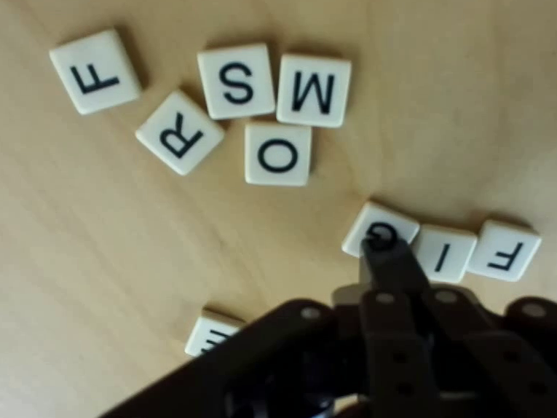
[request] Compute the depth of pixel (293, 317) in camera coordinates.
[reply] 117 millimeters.
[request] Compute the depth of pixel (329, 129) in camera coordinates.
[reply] 153 millimeters.
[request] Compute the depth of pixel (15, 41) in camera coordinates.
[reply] 144 millimeters.
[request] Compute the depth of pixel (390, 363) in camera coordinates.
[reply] 95 millimeters.
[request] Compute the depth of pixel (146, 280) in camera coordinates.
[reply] 180 millimeters.
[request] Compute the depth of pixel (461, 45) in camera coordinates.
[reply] 141 millimeters.
